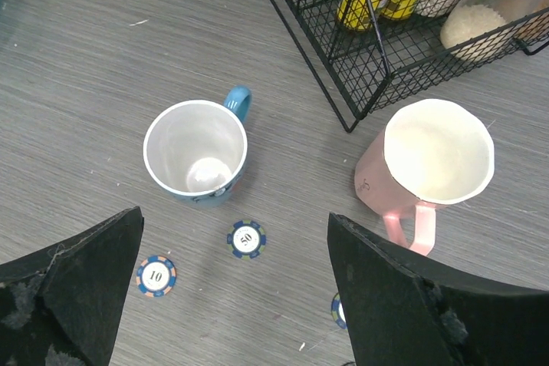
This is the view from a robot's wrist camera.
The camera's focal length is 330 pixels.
Q1. From the camera's view, is it false that the pink mug near (425, 164) is to the right of the gripper?
A1. No.

Q2. Laying a cloth over one half of the frame, left or right, which half leaves the pink mug near (425, 164) covered?
A2. Right.

